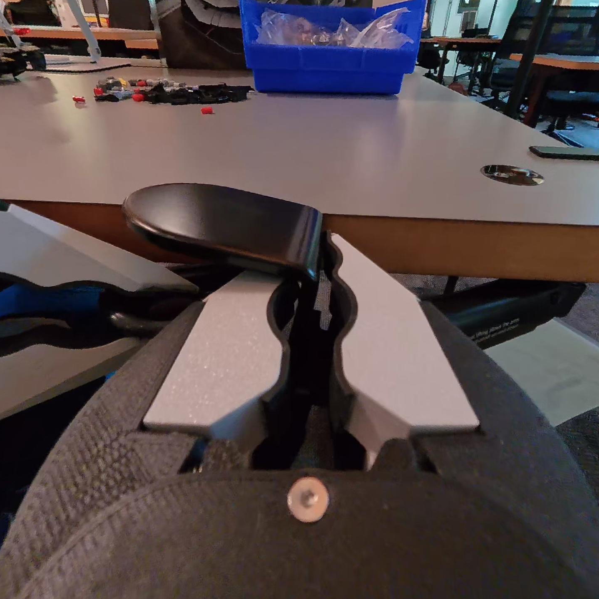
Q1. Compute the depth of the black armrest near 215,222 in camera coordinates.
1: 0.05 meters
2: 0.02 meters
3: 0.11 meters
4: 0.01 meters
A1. 3: 0.11 meters

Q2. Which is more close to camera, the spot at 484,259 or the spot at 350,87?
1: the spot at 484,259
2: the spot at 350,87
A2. 1: the spot at 484,259

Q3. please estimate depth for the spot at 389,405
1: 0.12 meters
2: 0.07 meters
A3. 2: 0.07 meters

